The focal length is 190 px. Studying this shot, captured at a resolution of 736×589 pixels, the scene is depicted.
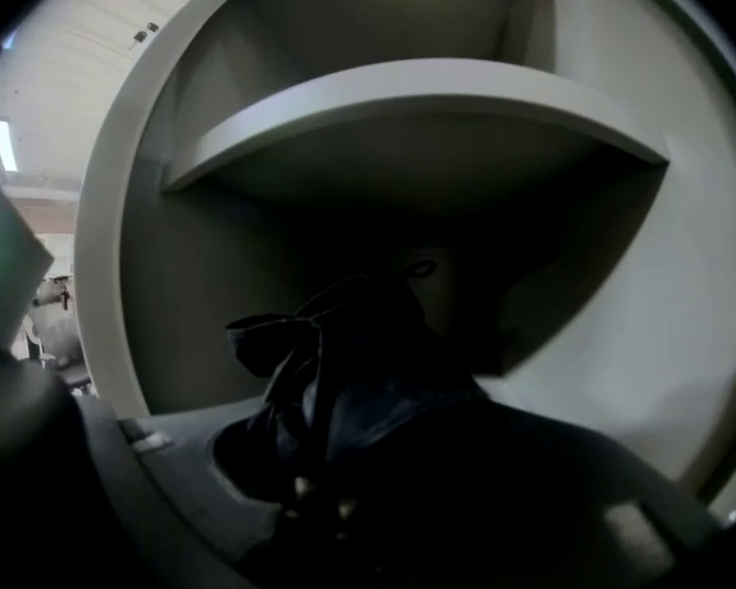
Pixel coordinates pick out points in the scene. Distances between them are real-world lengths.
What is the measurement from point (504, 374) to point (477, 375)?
0.038 meters

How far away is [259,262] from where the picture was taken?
0.190 meters

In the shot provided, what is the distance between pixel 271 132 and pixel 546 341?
24.6cm

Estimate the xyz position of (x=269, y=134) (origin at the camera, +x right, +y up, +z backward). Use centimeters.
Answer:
(-4.2, 6.8, -6.3)

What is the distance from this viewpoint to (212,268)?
138mm

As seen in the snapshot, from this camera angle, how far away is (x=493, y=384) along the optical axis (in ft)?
0.711

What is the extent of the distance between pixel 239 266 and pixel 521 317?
1.012 feet

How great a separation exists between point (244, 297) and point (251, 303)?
1.2 centimetres

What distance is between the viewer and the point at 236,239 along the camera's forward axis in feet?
0.517

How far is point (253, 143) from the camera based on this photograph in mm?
67

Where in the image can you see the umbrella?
[345, 350]

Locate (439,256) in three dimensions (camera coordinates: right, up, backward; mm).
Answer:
(143, 78, -372)

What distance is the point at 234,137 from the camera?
6.4cm

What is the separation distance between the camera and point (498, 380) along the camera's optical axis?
8.65 inches

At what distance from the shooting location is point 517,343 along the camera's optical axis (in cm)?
19.4
